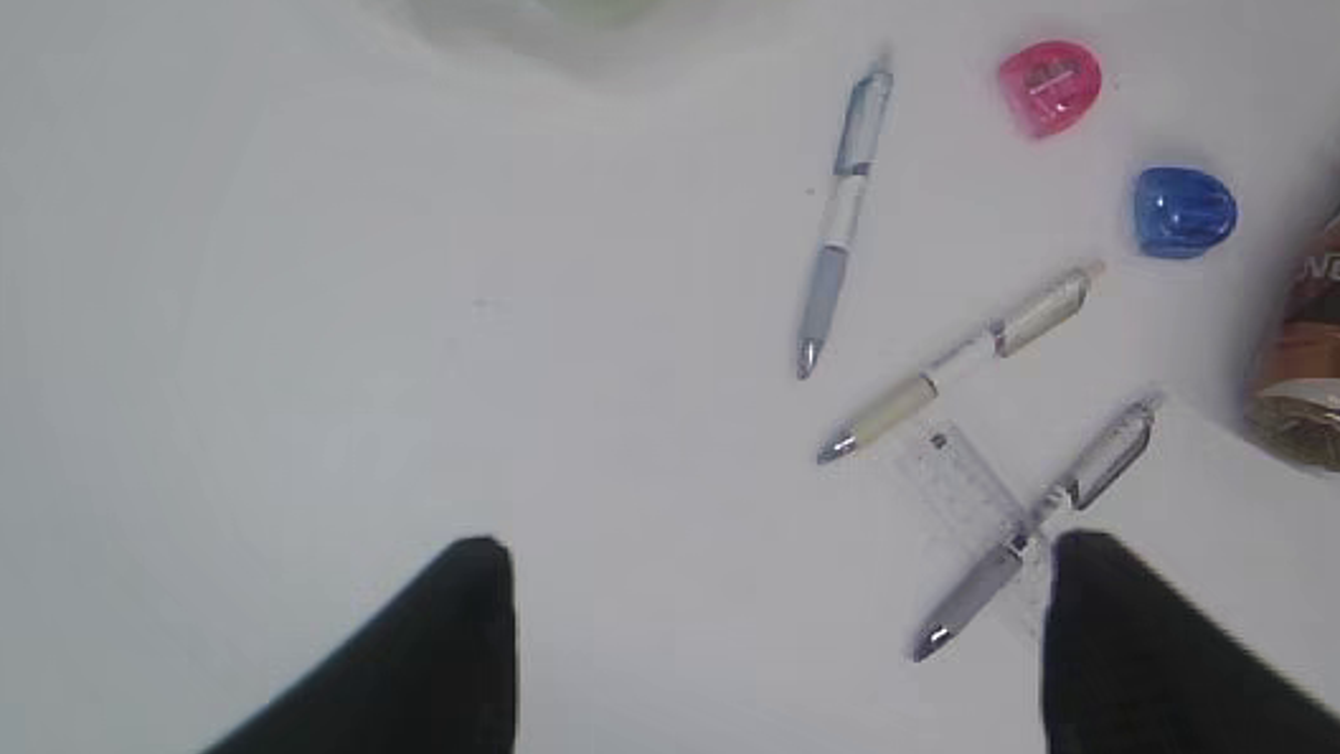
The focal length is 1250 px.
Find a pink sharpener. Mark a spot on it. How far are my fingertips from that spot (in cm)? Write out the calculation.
Where the fingertips would meet: at (781, 625), depth ≈ 12.0 cm
Pink sharpener: at (1051, 82), depth ≈ 53.0 cm
Ahead = object depth - fingertip depth = 53.0 - 12.0 = 41.0 cm
Right of the fingertips ≈ 12.2 cm
Down from the fingertips ≈ -12.2 cm
Distance = √(ahead² + right² + down²) = √(41.0² + 12.2² + (-12.2)²) = 44.5 cm
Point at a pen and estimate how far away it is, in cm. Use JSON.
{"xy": [866, 110], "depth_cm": 52.3}
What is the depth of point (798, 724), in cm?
46.0
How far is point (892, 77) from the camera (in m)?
0.53
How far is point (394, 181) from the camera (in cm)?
49.6
